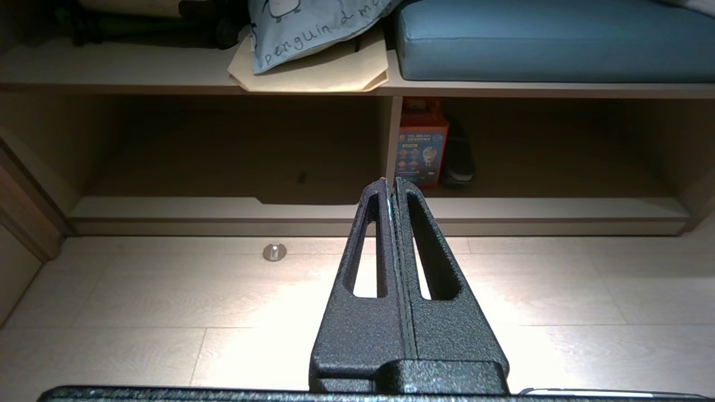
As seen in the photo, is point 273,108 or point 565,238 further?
point 273,108

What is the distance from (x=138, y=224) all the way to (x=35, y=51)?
16.43 inches

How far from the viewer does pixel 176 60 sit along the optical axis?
727 mm

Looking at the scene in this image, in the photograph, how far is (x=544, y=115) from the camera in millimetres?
1262

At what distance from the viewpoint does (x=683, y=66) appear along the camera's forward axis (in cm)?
67.4

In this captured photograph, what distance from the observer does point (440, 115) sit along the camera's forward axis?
900mm

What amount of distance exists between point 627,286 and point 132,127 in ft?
4.802

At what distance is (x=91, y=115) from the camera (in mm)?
972

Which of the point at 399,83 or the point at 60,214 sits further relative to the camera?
the point at 60,214

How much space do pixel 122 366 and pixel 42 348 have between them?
0.605 feet

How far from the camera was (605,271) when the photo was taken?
2.966ft

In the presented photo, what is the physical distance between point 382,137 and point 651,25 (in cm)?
53.8

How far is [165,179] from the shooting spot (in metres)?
0.995

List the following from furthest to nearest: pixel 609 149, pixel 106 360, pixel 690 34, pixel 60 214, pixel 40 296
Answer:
pixel 609 149, pixel 60 214, pixel 40 296, pixel 106 360, pixel 690 34

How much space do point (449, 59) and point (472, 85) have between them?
0.067m

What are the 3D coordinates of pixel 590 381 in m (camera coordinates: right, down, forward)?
(0.459, 0.353, 0.720)

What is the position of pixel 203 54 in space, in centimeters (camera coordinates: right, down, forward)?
(-32.0, -30.6, 74.5)

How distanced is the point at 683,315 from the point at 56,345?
4.499 feet

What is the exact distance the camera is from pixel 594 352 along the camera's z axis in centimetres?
76.1

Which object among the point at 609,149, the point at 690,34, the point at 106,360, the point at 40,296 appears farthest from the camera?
the point at 609,149

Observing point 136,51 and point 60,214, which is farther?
point 60,214

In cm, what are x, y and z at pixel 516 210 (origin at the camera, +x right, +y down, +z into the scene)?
(40.7, 1.5, 93.9)

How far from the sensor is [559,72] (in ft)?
2.208
